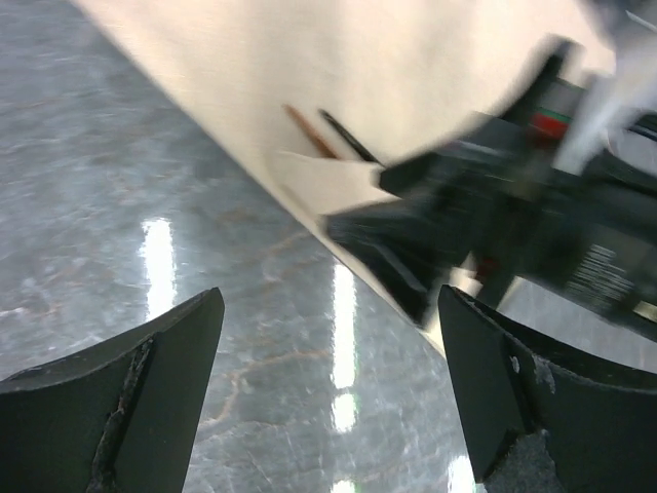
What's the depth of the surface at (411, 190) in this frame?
about 0.245 m

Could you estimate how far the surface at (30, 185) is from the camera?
about 0.254 m

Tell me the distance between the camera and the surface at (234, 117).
about 0.281 m

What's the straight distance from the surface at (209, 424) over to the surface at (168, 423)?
about 0.227 m

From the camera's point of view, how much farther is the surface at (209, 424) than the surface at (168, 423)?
about 0.202 m

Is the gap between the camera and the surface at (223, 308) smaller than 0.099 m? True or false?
false

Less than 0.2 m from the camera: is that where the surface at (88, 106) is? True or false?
false

